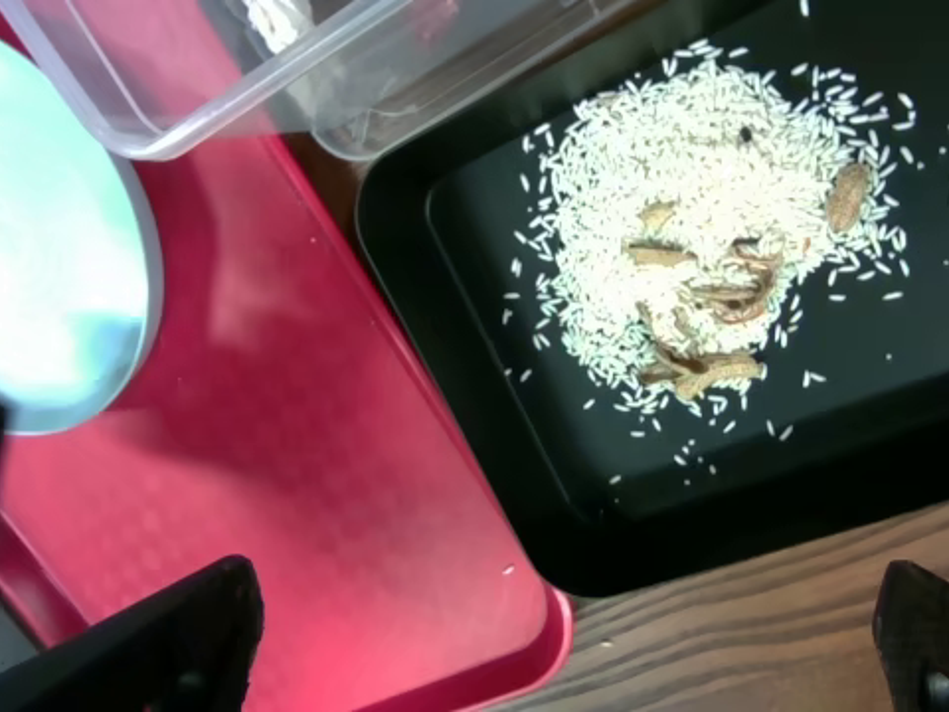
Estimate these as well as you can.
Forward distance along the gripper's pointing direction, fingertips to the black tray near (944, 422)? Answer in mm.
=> Something like 142mm.
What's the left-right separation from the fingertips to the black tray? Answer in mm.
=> Maybe 144mm right.
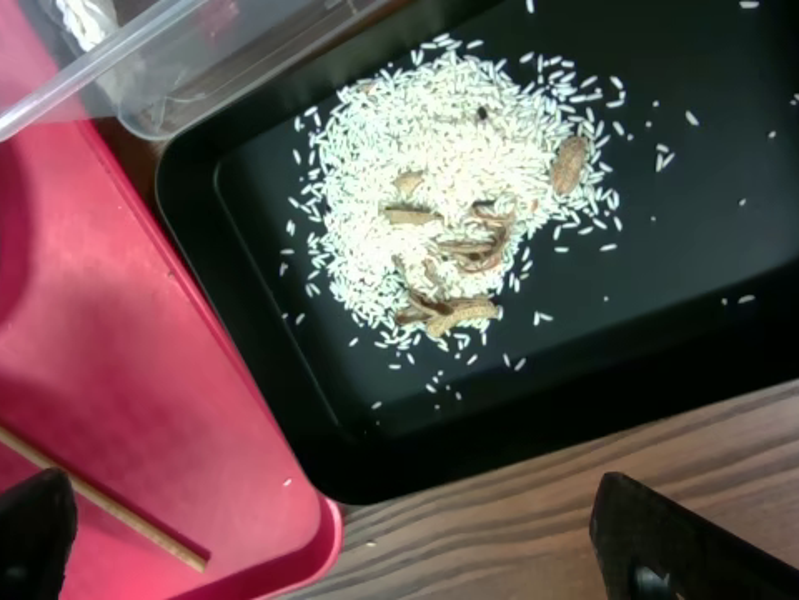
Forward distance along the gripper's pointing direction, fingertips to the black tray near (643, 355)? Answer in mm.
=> Something like 142mm.
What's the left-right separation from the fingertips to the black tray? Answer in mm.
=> Maybe 142mm right.
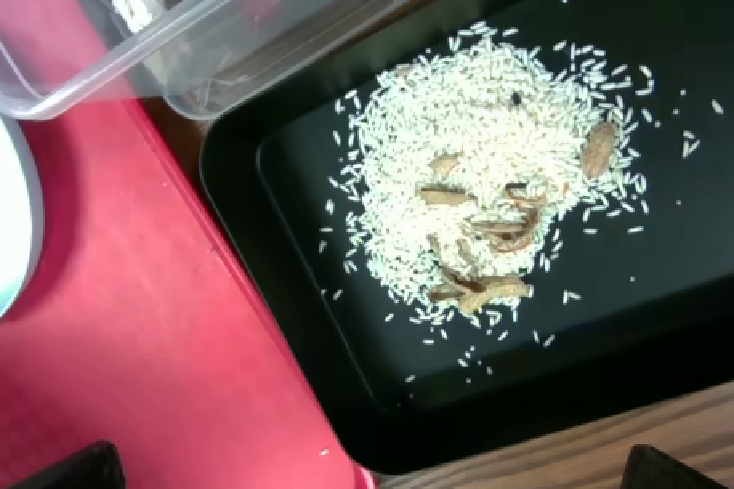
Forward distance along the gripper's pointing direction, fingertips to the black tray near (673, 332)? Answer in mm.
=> Something like 142mm.
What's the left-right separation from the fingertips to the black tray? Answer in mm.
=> Maybe 143mm right.
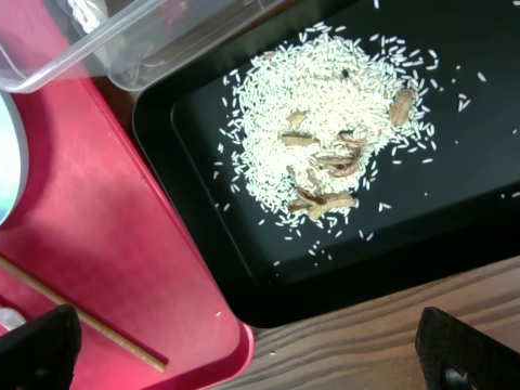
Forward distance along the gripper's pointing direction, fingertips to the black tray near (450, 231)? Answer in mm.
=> Something like 142mm.
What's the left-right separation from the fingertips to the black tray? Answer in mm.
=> Maybe 142mm right.
